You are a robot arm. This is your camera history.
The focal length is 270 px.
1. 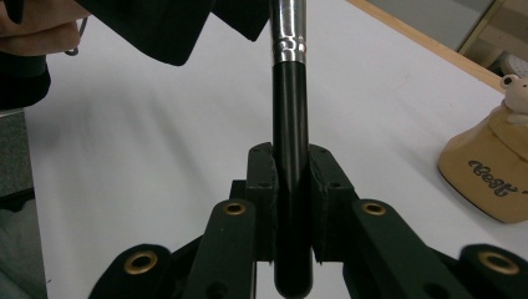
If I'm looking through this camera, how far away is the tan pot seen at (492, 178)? 205 mm
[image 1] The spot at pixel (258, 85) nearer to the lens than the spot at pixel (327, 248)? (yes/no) No
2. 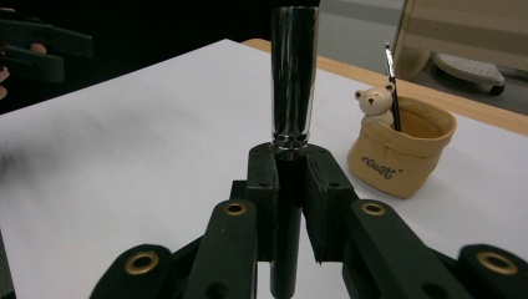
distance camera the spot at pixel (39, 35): 295 mm
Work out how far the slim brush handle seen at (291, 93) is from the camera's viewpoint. 83 mm
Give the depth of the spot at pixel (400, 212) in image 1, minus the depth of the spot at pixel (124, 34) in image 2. -888 mm
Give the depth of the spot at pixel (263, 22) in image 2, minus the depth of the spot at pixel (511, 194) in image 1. 1385 mm
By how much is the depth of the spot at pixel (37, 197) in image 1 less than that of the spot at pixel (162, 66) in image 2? 372 mm
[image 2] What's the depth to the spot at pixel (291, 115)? 86 mm
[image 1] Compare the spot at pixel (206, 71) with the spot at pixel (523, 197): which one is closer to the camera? The spot at pixel (523, 197)
